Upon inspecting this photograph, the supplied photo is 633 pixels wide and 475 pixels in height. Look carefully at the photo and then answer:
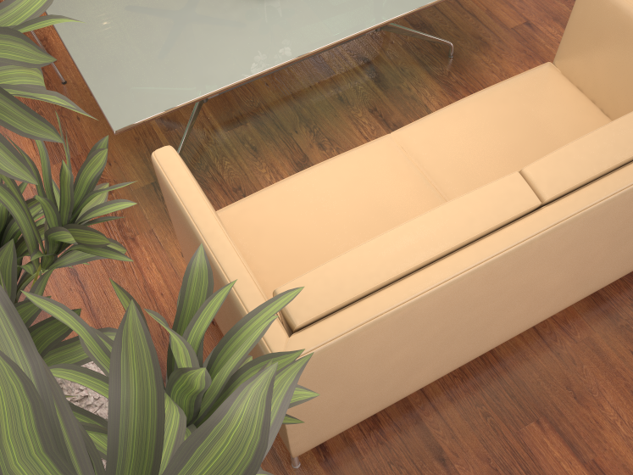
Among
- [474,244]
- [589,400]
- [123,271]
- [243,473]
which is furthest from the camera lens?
[123,271]

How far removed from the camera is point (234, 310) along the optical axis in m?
2.06

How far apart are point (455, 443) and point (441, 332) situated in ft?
1.81

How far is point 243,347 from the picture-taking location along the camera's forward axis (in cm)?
134

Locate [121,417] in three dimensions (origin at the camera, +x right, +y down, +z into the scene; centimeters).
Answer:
(-21, 19, 80)

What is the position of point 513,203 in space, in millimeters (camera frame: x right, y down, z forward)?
(553, -95, 2098)

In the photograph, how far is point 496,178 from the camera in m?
2.69

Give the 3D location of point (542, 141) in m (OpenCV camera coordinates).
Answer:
(0.83, -0.35, 2.77)

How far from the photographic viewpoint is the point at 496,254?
2.04m

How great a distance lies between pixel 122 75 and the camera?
9.41 ft

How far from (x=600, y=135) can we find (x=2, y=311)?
199cm

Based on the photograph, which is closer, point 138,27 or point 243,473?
point 243,473

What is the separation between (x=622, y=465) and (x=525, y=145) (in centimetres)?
117

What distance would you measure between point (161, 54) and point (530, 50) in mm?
1823

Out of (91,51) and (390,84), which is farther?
(390,84)

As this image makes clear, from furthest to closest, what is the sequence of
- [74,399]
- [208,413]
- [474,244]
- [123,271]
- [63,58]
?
1. [63,58]
2. [123,271]
3. [74,399]
4. [474,244]
5. [208,413]

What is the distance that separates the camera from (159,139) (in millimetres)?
3444

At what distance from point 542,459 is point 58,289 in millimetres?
1938

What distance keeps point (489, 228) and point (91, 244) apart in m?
1.05

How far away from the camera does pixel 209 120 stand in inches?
138

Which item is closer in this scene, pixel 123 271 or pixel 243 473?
pixel 243 473

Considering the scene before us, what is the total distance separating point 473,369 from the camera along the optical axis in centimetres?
270

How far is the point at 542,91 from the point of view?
2925 mm
